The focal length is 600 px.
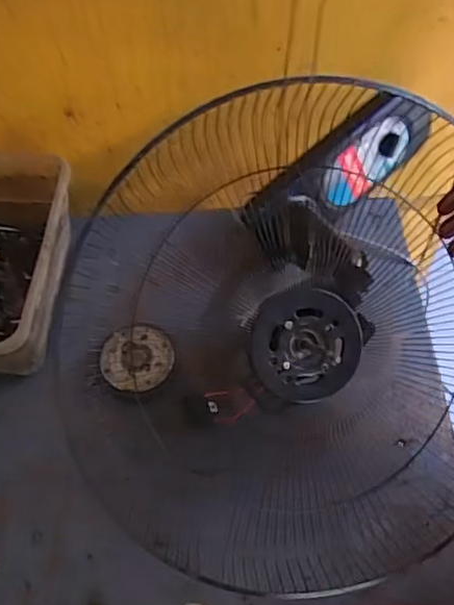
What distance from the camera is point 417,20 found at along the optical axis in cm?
82.0

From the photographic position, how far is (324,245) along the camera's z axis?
0.62 m

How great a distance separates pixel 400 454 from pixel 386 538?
3.68 inches

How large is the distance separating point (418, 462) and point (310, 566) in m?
0.17

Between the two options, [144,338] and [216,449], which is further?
[144,338]

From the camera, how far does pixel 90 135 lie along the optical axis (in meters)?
0.85

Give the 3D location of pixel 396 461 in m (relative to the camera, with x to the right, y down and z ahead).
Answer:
(0.190, 0.181, 0.650)

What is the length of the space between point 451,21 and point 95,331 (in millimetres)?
621

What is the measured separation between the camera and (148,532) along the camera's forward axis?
0.63m

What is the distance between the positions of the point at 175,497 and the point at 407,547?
0.26 meters

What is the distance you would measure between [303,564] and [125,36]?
2.067ft

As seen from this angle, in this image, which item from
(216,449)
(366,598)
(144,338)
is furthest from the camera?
(144,338)

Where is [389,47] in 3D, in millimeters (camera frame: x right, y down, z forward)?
(222, -341, 850)

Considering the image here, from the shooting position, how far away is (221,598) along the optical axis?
591 millimetres

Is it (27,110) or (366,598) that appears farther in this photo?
(27,110)

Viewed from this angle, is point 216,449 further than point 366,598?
Yes

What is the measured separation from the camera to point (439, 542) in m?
0.60

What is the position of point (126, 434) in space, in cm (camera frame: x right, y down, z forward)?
(-11.8, 15.9, 69.4)

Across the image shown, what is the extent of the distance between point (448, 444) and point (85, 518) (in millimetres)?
419

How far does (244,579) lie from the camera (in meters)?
0.57

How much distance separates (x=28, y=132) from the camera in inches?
32.62

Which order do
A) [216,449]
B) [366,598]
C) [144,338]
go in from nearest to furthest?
[366,598]
[216,449]
[144,338]

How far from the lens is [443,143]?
78.3 cm
